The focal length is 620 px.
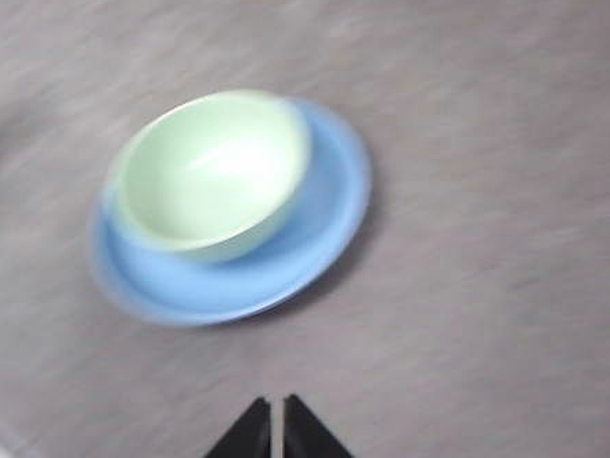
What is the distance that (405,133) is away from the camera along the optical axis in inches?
19.35

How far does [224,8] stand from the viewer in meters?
0.631

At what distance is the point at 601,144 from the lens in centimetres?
45.4

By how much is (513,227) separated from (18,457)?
1.164ft

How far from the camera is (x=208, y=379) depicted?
1.292 feet

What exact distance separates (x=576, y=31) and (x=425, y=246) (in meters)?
0.239

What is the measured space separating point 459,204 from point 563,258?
7.6cm

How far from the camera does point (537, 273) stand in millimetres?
402

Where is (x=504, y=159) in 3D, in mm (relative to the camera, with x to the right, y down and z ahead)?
(142, -49, 459)

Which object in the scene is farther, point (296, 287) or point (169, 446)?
point (296, 287)

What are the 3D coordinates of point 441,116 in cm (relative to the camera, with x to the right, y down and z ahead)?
(10.5, -8.6, 49.5)

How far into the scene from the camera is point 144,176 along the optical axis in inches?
17.84

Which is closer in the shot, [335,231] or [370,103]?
[335,231]

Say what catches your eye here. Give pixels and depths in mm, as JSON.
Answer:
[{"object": "table", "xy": [512, 284], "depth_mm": 399}]

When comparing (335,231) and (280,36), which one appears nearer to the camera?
(335,231)

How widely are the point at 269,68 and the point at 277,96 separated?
0.038m

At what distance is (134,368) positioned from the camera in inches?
16.06

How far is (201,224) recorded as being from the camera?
456 millimetres
